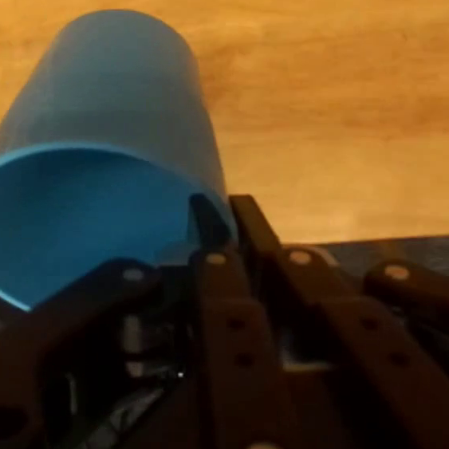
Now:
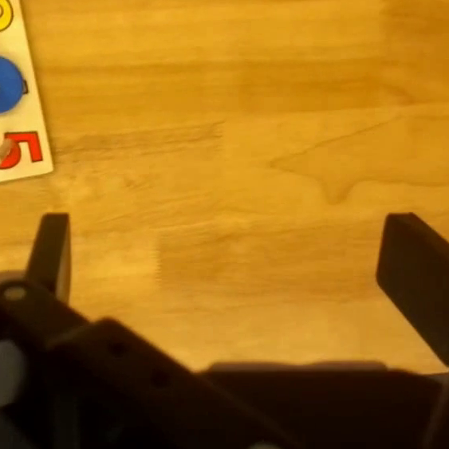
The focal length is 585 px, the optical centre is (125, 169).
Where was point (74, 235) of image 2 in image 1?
[11, 46]
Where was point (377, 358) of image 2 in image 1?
[427, 215]
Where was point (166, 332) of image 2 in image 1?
hidden
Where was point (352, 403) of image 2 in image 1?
on the gripper
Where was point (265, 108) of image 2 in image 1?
out of view
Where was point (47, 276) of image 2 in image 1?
on the gripper
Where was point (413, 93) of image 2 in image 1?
out of view
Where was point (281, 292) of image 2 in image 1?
[300, 127]
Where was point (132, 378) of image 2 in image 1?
on the gripper
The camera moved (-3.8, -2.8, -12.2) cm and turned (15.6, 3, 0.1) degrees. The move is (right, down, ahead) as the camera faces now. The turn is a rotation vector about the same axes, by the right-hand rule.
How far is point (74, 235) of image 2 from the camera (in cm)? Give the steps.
Match in image 1: (11, 46)
Lens distortion: small
Corrected for the turn = (11, 46) rotated by (-15.6, -3, -0.1) degrees = (-19, 207)
Parallax in x = -19 − 74 = -93 px
Pixels from centre = -19 − 125 = -144 px
Depth = (focal length × move right − pixels from centre × move ahead) / parallax = (585 × (-3.8) − (-144) × (-12.2)) / (-93) = (-2223 − 1756.8) / (-93) = -3979.8 / (-93) = 42.8 cm
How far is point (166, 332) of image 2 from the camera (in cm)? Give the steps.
Match in image 1: hidden, so can't triangulate
Depth ≈ 44.9 cm
